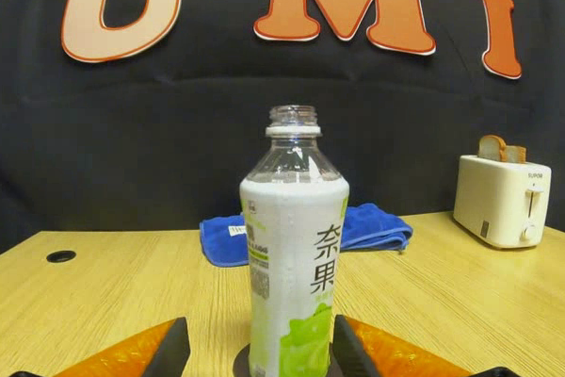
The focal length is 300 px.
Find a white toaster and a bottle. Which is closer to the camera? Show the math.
White toaster: pixel (503, 192), depth ≈ 39.6 cm
Bottle: pixel (293, 188), depth ≈ 14.7 cm
Comparison: 14.7 < 39.6
Closer to the camera: bottle
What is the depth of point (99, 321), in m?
0.273
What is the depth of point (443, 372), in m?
0.080
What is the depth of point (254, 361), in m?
0.189
